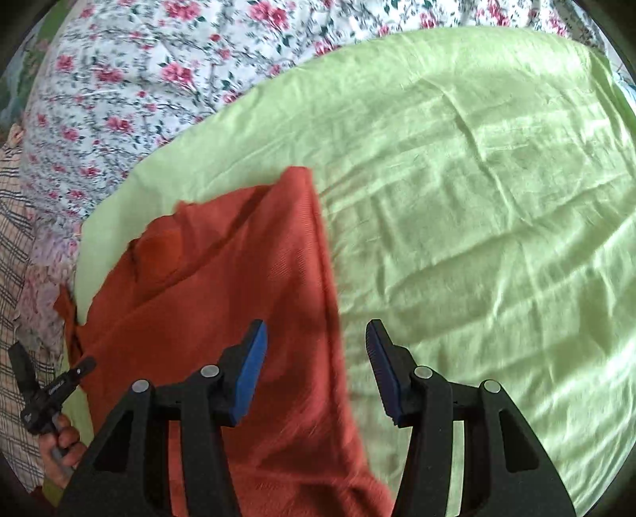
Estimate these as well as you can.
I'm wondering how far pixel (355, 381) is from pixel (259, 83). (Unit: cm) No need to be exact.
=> 35 cm.
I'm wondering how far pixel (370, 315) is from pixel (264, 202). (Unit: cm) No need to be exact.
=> 12 cm.
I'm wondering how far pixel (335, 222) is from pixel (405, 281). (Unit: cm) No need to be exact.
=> 7 cm.
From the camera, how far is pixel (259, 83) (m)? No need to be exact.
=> 0.26 m.
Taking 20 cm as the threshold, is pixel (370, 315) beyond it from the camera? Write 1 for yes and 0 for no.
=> 0
